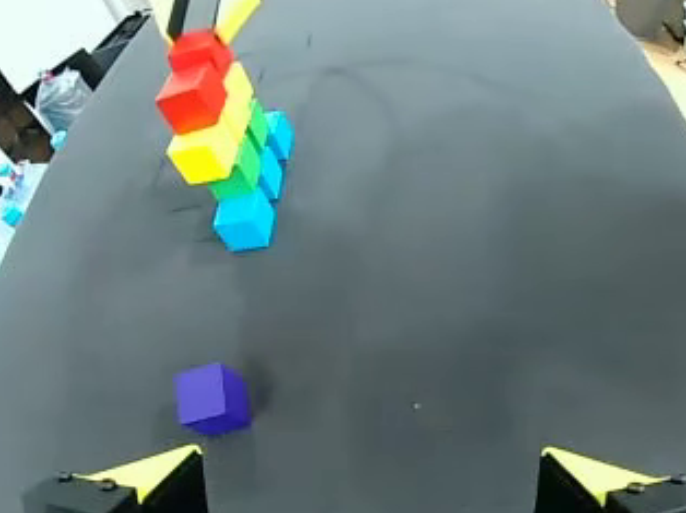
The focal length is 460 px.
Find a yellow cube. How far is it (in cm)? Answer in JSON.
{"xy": [204, 156], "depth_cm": 25.2}
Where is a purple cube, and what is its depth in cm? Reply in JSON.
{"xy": [213, 402], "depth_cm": 22.8}
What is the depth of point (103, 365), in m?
0.292
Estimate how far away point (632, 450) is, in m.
0.197
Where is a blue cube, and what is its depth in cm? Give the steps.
Pixel: (243, 223)
Endpoints: (236, 198), (254, 247)
Size in the image = sqrt((254 - 236)**2 + (247 - 198)**2) = 52 px
Real size ~ 3.6 cm
Distance from the camera = focal length * real size / size in the image = 460 * 3.6 / 52 = 31.8 cm
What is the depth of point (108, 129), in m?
0.465
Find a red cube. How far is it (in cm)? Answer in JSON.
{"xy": [195, 92], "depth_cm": 23.0}
